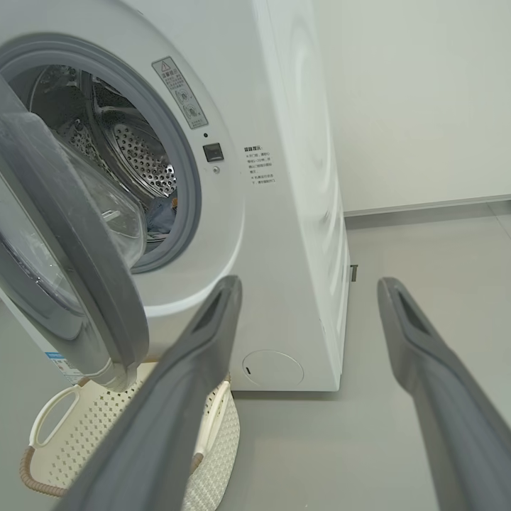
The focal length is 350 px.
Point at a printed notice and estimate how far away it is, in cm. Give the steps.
Location: (257, 155)
Edges: (256, 145), (263, 183)
Size in the image = sqrt((263 - 256)**2 + (183 - 145)**2) = 39 px
True size ~ 4.4 cm
Depth = focal length * true size / size in the image = 350 * 4.4 / 39 = 39.5 cm
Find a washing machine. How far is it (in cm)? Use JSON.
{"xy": [112, 126], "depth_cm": 74.9}
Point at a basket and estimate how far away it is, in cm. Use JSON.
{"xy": [55, 456], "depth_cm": 50.5}
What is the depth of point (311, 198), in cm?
50.5
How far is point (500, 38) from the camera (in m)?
0.819
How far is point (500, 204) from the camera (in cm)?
110.0
